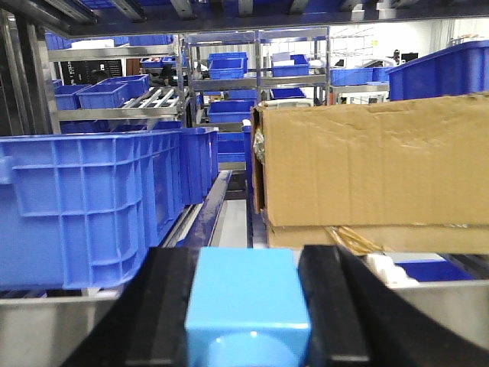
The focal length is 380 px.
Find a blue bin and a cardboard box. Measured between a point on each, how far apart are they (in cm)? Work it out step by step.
Blue bin: at (85, 207), depth ≈ 37.2 cm
Cardboard box: at (367, 169), depth ≈ 46.3 cm
Offset across the image ≈ 30.7 cm
Depth offset = 46.3 - 37.2 = 9.1 cm
Total distance = √(offset across the image² + depth offset²) = √(30.7² + 9.1²) = 32.0 cm
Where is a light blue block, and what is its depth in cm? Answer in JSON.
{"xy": [246, 293], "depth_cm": 9.2}
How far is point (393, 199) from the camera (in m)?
0.464
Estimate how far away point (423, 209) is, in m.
0.463
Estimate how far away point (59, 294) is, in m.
0.411
